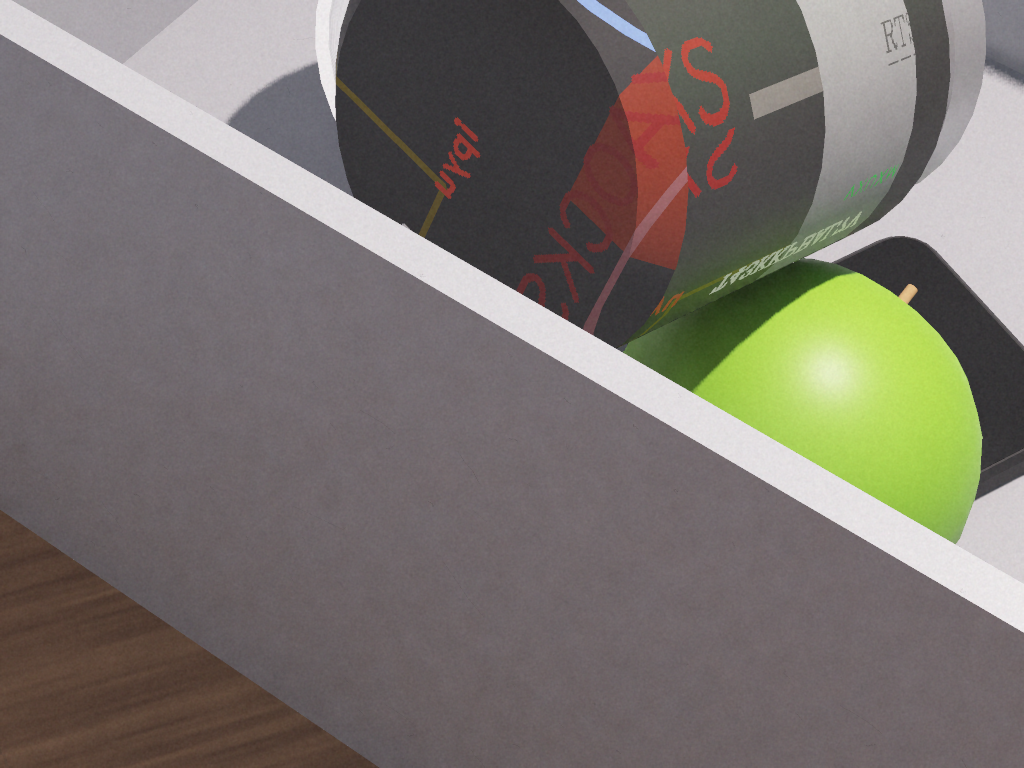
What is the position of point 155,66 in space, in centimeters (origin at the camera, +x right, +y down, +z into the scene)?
(-9.1, -8.1, 66.3)

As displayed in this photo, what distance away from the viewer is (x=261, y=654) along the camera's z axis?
0.540 m

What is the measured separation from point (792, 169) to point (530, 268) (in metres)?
0.050

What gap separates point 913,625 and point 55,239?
181 mm

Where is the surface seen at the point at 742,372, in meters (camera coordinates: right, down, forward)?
(0.044, -0.002, 0.495)

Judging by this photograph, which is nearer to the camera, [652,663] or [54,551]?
[652,663]

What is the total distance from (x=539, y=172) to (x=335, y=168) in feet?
0.647

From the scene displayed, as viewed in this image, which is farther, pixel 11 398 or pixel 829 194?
pixel 11 398

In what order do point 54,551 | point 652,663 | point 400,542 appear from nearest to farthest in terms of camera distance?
point 652,663 < point 400,542 < point 54,551

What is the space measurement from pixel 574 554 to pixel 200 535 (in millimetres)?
118

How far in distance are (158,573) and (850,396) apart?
0.154m

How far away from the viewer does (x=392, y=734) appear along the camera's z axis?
1.720 feet

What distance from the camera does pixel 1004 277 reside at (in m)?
0.618

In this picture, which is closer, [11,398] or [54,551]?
[11,398]

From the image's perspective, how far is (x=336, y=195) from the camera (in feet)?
1.346

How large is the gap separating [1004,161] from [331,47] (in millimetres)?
173

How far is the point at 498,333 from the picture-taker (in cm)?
39.5

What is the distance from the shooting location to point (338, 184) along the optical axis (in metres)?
0.637

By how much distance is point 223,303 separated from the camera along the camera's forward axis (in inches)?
17.57

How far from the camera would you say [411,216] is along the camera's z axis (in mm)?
475

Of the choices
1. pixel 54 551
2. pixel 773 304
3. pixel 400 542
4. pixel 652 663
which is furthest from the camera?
pixel 54 551

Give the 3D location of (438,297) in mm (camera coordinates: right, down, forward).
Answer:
(-11, -13, 399)

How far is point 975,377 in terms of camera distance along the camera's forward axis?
0.589 m
